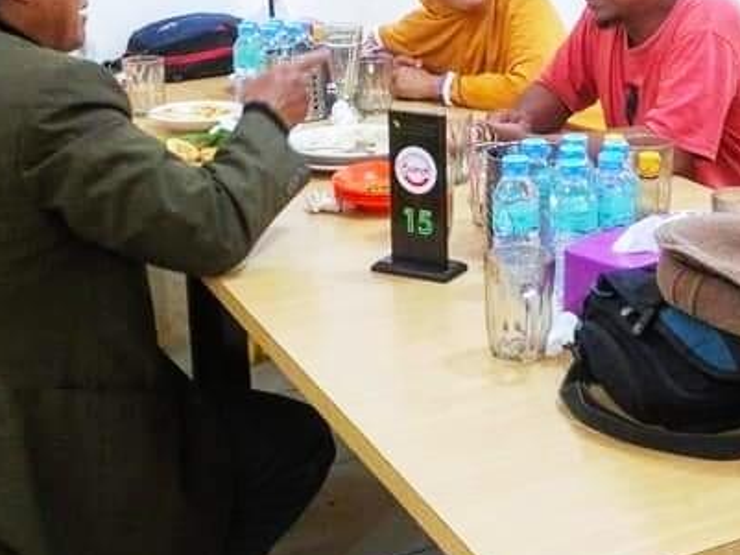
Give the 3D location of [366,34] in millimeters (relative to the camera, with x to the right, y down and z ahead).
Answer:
(-8, -566, 2925)

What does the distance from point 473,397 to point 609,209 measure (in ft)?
1.58

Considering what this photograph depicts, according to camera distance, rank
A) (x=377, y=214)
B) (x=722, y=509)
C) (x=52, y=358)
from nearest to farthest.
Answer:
1. (x=722, y=509)
2. (x=52, y=358)
3. (x=377, y=214)

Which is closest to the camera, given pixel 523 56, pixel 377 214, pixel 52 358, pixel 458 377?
pixel 458 377

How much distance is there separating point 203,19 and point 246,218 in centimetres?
180

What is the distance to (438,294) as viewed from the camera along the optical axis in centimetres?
152

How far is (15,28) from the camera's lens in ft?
5.28

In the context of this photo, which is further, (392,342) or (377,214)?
(377,214)

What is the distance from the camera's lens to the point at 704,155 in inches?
79.7

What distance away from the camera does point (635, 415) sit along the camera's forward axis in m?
1.11

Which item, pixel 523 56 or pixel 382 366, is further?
pixel 523 56

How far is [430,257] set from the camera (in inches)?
62.4

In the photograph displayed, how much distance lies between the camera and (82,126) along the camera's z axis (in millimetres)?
1435

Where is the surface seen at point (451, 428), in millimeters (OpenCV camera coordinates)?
(75, 138, 1160)

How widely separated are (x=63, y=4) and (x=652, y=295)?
90 cm

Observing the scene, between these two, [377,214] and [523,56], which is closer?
[377,214]

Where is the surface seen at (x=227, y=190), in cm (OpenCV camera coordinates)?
(-17, -11, 156)

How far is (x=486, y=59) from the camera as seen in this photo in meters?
2.81

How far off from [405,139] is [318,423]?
0.55 meters

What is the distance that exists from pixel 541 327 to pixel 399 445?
0.84 feet

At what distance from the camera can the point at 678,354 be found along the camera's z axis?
3.54ft

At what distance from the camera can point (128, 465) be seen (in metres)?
1.59

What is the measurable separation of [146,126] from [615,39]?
3.01 ft
